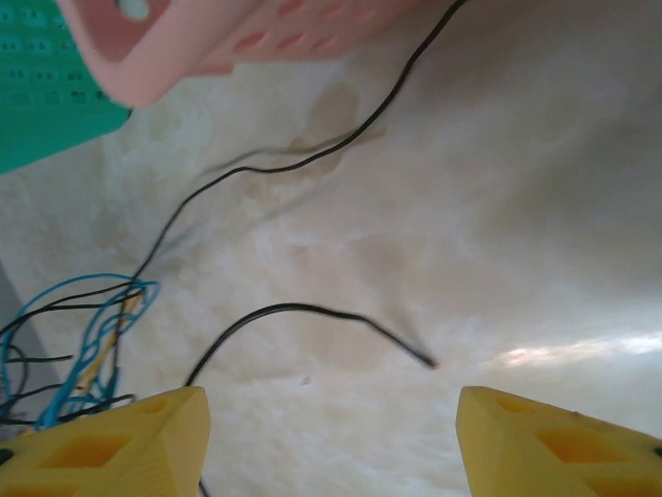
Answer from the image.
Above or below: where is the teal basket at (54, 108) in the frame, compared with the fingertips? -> above
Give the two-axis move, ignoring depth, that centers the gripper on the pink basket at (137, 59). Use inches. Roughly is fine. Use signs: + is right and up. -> -2, 3
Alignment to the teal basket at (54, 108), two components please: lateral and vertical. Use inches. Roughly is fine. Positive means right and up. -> -5, 2
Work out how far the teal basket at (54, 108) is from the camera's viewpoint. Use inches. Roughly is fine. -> 7
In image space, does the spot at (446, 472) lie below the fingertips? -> yes
